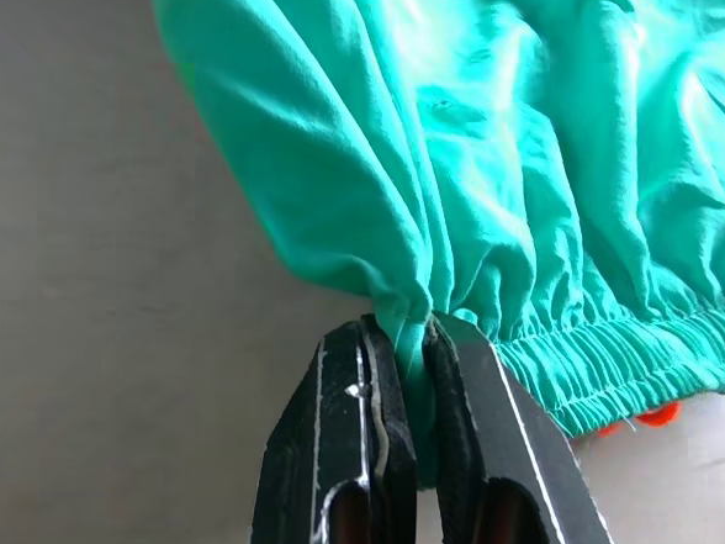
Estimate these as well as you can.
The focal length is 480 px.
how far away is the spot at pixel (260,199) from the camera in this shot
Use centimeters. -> 9.0 centimeters.
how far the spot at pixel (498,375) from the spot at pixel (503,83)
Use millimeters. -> 92 millimeters.
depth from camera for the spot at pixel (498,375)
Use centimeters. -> 7.2 centimeters.
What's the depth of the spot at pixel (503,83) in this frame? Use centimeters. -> 13.3 centimeters.
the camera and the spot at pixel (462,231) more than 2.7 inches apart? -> Yes.
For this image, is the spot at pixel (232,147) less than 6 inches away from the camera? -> Yes.
